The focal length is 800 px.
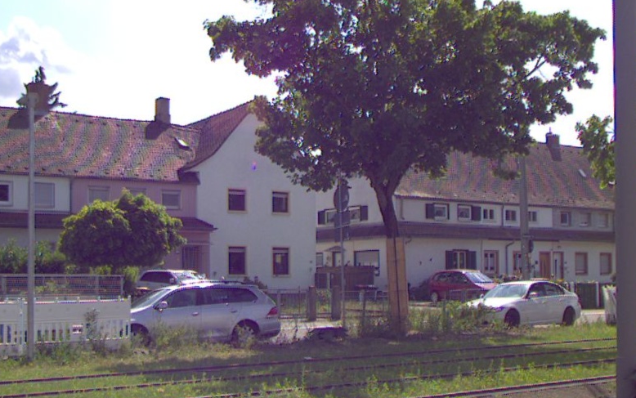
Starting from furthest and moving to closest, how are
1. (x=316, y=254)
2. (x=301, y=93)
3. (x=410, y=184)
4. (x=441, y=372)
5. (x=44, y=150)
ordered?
(x=316, y=254), (x=410, y=184), (x=44, y=150), (x=301, y=93), (x=441, y=372)

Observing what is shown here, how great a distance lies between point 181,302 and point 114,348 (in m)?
2.39

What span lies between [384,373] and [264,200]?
28.1 meters

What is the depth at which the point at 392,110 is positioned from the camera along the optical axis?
1750cm

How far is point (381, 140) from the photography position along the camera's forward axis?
18834mm

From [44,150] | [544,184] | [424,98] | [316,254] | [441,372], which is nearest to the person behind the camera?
[441,372]

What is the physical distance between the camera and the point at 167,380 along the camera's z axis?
1055 centimetres

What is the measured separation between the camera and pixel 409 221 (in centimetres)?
4473

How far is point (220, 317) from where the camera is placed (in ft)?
55.6

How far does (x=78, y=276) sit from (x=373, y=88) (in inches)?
552

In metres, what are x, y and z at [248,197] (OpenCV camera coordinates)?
(-3.41, -0.07, 38.87)

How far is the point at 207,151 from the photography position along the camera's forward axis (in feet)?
123

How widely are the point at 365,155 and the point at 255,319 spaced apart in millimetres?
4532

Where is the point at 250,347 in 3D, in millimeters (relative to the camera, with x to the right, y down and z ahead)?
(-1304, 2720, 15135)

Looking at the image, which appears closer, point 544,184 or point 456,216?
point 456,216

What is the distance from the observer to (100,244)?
80.1 ft

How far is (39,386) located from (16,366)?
2.37 metres

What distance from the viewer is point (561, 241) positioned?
52.8 meters

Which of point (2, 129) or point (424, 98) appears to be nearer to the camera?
point (424, 98)

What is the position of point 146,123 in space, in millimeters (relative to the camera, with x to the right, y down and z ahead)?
(-8588, -3612, 39808)

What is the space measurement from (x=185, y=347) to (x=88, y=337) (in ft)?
6.16

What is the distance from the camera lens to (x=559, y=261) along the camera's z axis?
52568mm
